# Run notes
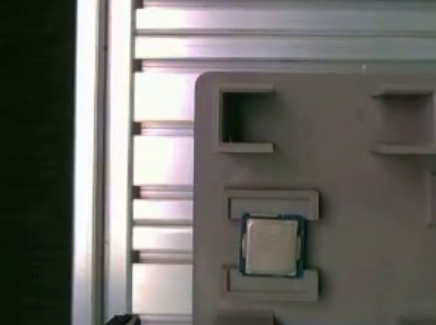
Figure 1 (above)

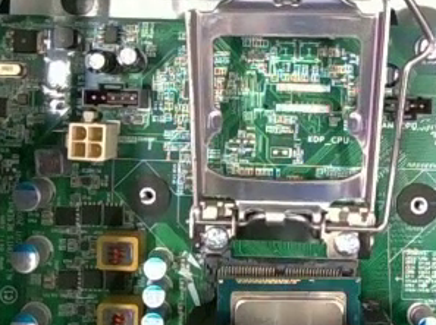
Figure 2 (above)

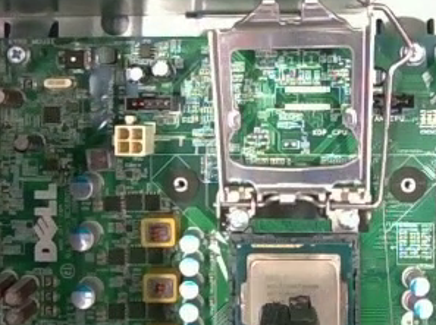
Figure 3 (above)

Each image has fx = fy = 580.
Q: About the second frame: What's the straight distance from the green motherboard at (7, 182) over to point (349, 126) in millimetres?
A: Around 97 mm, point to point.
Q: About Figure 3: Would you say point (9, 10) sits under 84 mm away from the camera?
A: no
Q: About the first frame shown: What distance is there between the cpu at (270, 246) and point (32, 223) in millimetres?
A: roughly 1001 mm
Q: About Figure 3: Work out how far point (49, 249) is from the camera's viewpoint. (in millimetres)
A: Around 205 mm.
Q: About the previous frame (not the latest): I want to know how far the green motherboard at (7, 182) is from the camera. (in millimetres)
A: The green motherboard at (7, 182) sits about 169 mm away.
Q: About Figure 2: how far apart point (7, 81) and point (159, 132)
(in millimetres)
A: It comes to 46 mm.
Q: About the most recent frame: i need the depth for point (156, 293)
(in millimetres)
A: The depth is 194 mm.
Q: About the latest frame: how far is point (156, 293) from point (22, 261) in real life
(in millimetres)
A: Looks like 49 mm.
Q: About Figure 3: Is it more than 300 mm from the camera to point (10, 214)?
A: no
